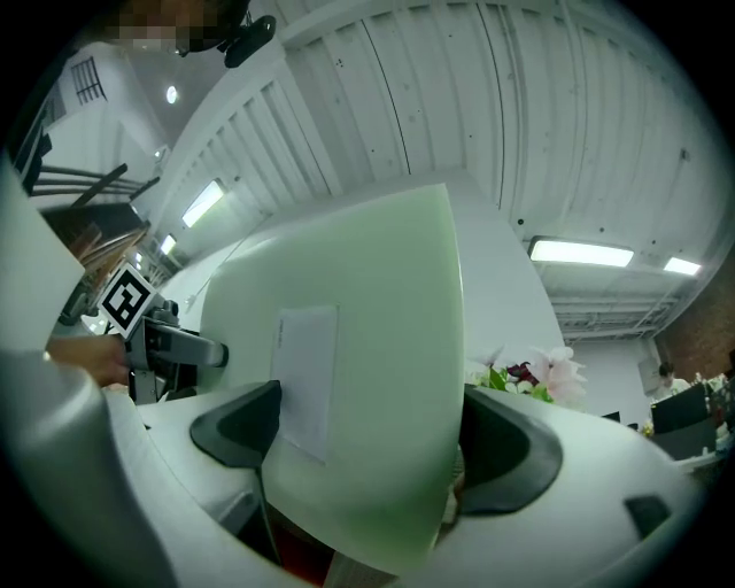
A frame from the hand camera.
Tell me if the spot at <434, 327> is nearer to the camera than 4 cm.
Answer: No
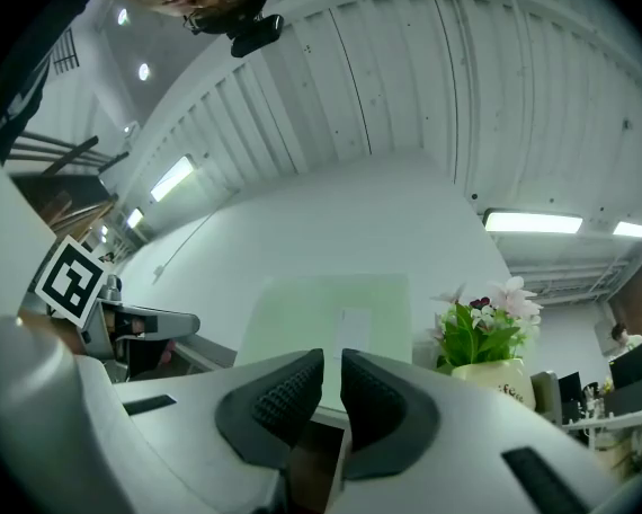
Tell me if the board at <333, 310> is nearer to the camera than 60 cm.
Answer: Yes
